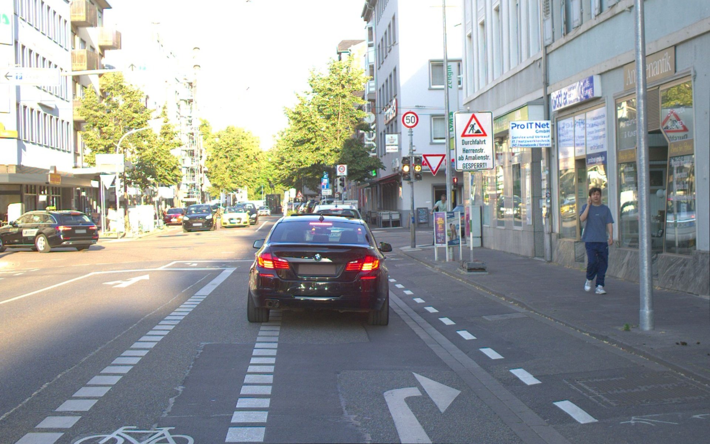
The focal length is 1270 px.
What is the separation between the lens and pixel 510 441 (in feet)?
28.6

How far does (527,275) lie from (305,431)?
17708 millimetres

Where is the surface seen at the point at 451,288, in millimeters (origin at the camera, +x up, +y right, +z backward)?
(-1356, 1894, -24337)

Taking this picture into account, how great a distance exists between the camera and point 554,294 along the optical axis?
66.7 ft

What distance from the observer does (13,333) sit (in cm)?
1610

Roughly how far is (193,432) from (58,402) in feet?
6.43

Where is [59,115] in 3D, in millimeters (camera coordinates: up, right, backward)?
(5666, -16328, -70645)

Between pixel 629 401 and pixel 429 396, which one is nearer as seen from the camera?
pixel 629 401

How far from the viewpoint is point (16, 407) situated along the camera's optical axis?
1004 centimetres

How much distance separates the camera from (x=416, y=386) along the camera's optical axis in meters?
11.3

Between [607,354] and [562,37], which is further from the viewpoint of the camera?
[562,37]

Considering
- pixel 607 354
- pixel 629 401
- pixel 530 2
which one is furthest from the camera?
pixel 530 2

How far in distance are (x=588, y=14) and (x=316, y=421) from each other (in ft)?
59.9

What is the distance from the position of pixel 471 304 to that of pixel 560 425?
439 inches

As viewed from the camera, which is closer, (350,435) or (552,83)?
(350,435)

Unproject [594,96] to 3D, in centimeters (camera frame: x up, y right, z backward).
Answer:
(240, 483, -2533)

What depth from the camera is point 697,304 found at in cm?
1788

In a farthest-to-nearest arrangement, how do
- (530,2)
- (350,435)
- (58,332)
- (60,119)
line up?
(60,119) → (530,2) → (58,332) → (350,435)

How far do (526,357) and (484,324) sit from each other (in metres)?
3.91

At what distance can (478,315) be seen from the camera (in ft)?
60.3

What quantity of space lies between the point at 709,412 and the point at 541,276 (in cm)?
1657

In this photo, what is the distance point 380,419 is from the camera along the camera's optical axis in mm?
9523

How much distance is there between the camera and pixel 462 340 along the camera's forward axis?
50.3ft
